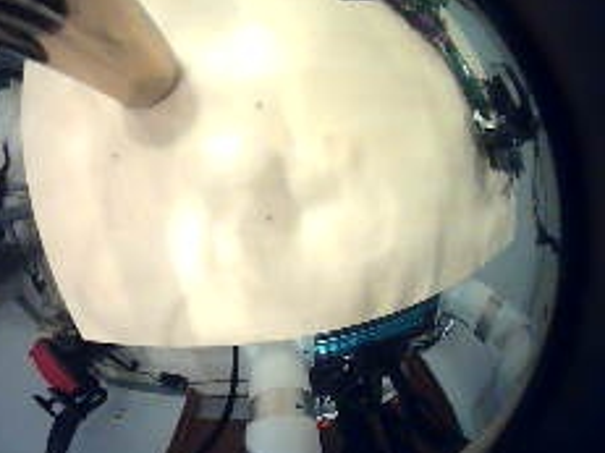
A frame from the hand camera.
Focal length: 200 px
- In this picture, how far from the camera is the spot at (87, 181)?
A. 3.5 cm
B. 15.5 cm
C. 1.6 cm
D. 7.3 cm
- B.
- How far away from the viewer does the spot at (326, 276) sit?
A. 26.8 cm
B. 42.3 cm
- A.
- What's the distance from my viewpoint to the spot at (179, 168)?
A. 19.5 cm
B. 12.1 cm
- A.
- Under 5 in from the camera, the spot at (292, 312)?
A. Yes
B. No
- B.
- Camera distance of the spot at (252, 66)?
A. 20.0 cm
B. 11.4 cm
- A.
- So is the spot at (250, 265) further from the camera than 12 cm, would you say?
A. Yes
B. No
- A.
